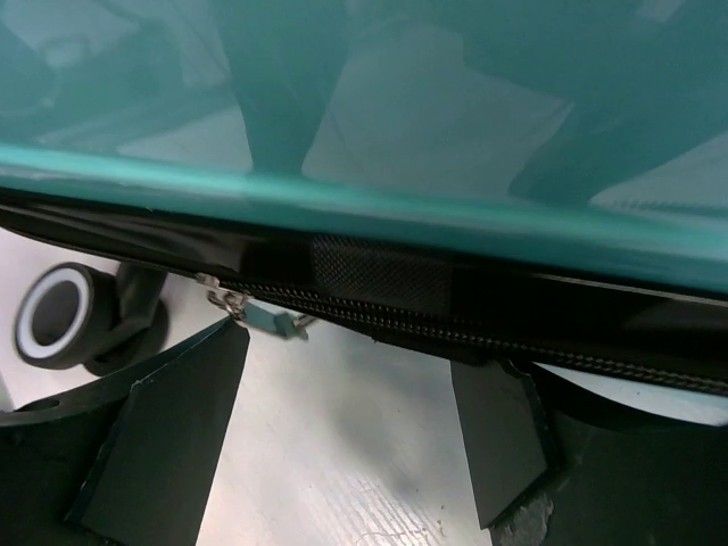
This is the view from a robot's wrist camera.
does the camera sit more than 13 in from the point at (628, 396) No.
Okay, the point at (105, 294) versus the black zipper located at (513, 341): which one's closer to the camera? The closer one is the black zipper located at (513, 341).
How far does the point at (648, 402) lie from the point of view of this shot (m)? That's 0.178 m.
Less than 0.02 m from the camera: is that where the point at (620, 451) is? No.
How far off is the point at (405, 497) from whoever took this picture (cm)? About 19.1 cm from the camera.
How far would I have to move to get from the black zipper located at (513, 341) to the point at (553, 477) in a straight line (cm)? It comes to 3.4 cm.
